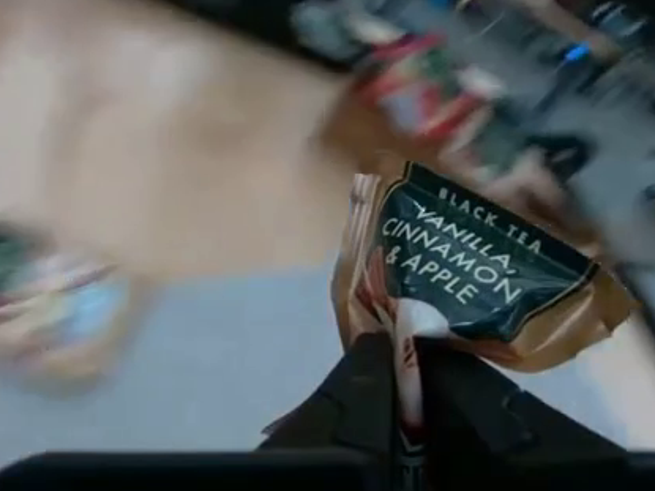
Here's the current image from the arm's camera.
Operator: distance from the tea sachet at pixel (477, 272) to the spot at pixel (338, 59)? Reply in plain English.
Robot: Best guess: 44 centimetres.
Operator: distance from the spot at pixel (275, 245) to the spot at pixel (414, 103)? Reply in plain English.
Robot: Best guess: 17 centimetres.
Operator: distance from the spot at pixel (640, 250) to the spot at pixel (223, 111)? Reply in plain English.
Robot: Best guess: 318 centimetres.
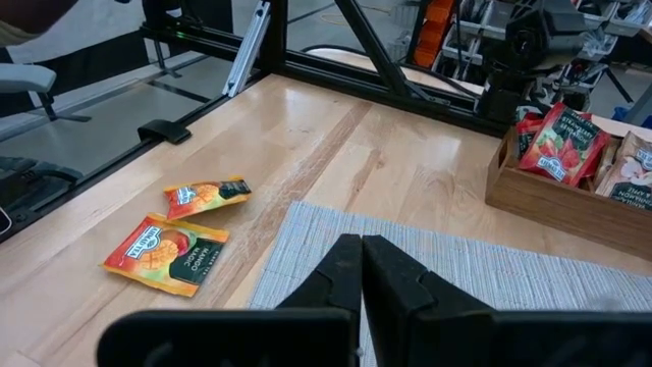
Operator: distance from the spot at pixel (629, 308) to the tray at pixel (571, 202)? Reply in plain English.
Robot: Best guess: 10 centimetres.
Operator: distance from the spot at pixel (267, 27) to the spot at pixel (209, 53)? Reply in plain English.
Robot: Best guess: 16 centimetres.
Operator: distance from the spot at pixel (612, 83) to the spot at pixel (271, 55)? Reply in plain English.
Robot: Best guess: 372 centimetres.
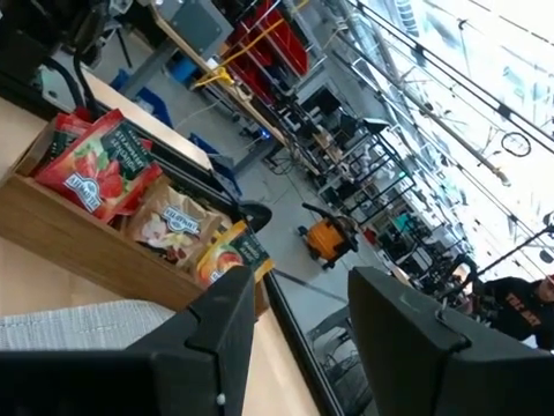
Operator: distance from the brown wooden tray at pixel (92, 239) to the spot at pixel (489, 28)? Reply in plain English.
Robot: Best guess: 480 centimetres.
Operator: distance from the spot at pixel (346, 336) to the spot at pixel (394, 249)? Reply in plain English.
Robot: Best guess: 211 centimetres.
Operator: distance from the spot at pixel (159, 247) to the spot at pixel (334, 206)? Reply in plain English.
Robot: Best guess: 461 centimetres.
